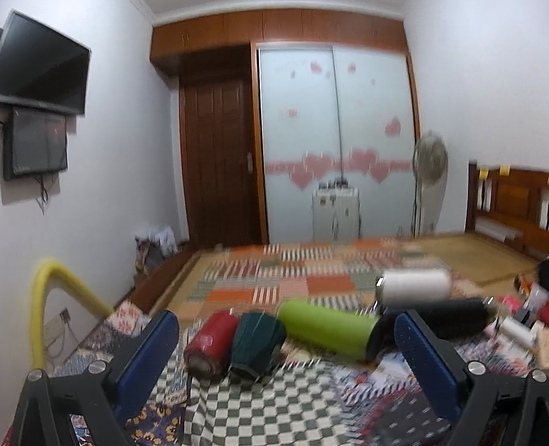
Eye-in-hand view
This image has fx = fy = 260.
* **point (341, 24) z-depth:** 6.3 feet
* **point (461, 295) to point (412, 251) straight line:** 1.7 feet
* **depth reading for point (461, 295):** 2.5 feet
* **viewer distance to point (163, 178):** 8.1 feet
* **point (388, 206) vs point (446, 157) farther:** Point (388, 206)
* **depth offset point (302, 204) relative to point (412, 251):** 3.4 feet
